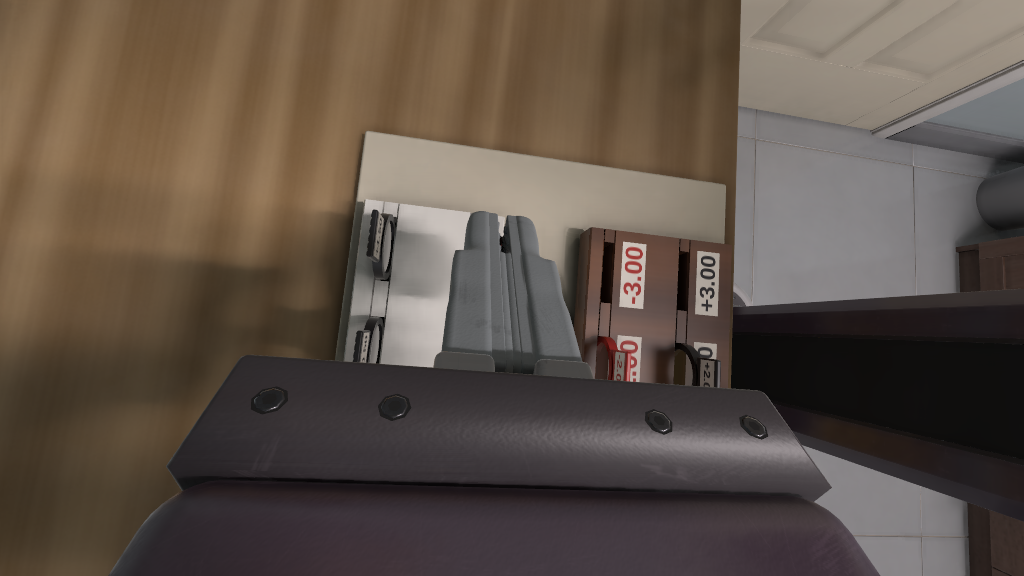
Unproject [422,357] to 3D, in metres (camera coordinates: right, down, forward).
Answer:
(-0.052, 0.041, 0.229)

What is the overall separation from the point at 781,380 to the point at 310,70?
81.2 centimetres

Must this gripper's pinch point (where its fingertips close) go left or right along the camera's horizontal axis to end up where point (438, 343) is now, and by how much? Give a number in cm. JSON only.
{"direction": "left", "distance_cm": 3.8}

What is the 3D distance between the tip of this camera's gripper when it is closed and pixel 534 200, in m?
0.125

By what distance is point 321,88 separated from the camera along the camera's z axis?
26.1cm

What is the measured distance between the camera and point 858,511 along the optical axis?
1.194 m

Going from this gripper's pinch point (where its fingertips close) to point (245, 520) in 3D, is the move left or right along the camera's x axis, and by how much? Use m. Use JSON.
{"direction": "left", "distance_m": 0.024}

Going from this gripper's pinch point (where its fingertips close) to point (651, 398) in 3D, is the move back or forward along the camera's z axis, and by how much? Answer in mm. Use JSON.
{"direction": "back", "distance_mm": 83}

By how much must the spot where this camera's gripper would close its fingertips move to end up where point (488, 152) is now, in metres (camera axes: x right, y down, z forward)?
(-0.010, -0.076, 0.113)

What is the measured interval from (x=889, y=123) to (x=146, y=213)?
6.068 ft

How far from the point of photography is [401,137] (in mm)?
258

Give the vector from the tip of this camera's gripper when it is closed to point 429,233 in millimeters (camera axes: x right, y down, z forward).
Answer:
(-44, -16, 83)

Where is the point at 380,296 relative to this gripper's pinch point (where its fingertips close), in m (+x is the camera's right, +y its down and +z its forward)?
(-0.071, 0.021, 0.076)

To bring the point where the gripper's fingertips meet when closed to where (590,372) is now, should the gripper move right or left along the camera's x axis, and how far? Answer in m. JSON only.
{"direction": "right", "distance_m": 0.023}

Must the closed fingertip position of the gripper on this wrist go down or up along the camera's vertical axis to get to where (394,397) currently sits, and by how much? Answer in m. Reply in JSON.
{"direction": "down", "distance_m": 0.033}

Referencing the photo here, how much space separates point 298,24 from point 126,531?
327mm

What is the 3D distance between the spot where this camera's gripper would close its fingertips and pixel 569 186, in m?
0.139

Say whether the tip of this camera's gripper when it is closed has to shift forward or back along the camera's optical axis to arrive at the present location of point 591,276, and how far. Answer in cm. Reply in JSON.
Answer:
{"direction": "forward", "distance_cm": 9.4}

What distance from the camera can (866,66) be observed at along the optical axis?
104.5cm

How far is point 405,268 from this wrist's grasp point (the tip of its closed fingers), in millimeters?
98
